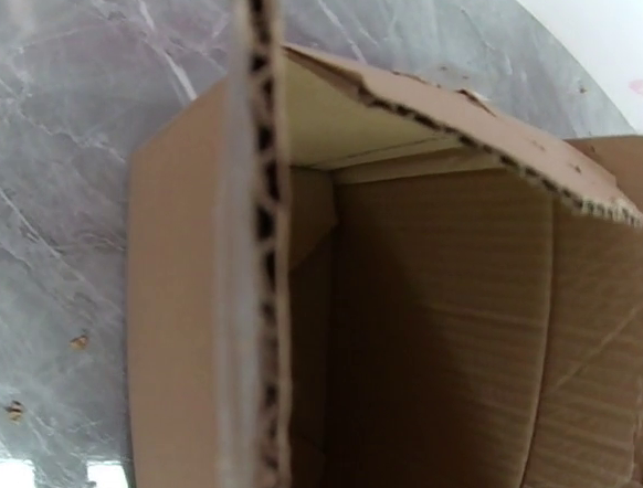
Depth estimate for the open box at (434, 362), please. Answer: 21.3cm
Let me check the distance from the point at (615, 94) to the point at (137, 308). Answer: 71.1cm
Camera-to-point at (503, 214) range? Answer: 18.8cm
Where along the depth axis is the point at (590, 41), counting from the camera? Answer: 45.8cm
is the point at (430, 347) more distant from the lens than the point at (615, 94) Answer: no
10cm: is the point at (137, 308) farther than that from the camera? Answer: yes
